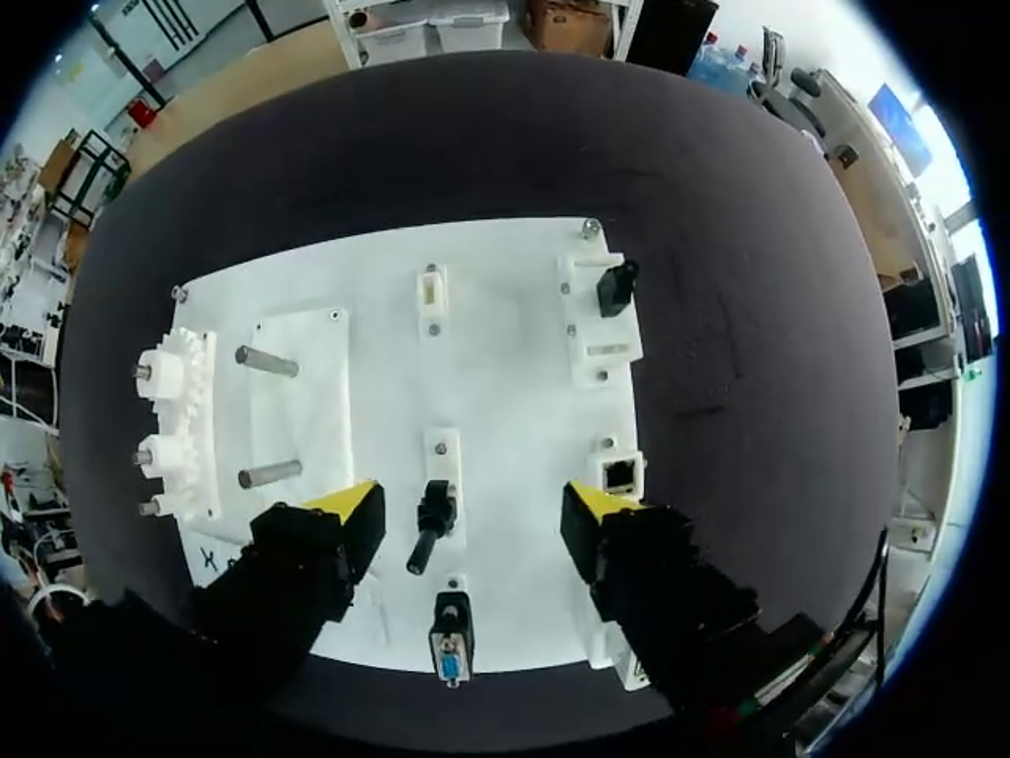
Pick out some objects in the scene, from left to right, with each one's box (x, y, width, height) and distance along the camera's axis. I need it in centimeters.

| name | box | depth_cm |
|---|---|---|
| white assembly board | [174, 218, 464, 456] | 15.1 |
| metal peg | [235, 346, 63, 31] | 10.9 |
| metal peg | [238, 460, 65, 30] | 10.6 |
| black cable connector | [597, 261, 42, 56] | 11.5 |

